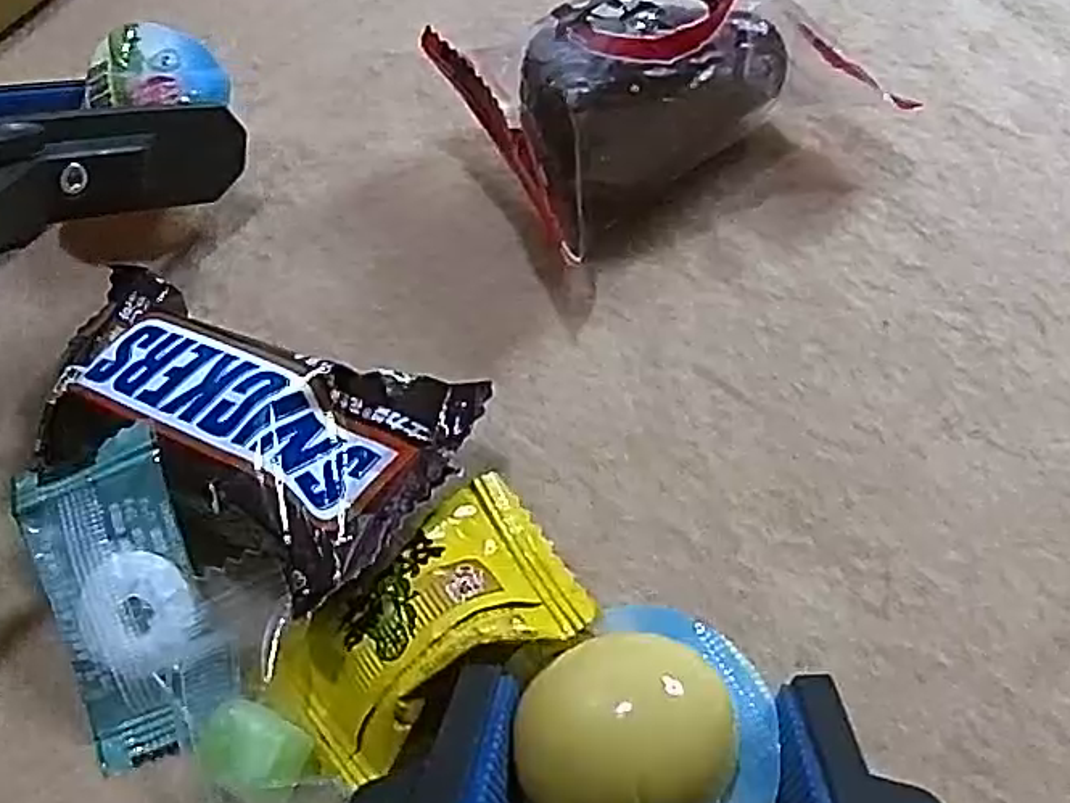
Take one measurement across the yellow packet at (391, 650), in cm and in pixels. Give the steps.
Physical size ~ 4.2 cm
Edges: (294, 722), (545, 539)
Size in the image = sqrt((545 - 294)**2 + (722 - 539)**2) = 311 px
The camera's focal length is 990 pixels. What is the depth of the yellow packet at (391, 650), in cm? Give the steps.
Distance from the camera = focal length * physical size / size in the image = 990 * 4.2 / 311 = 13.4 cm
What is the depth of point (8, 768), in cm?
12.5
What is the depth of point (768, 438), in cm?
14.8
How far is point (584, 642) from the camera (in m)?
0.122
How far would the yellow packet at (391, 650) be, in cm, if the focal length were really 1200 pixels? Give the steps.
Distance from the camera = focal length * physical size / size in the image = 1200 * 4.2 / 311 = 16.2 cm
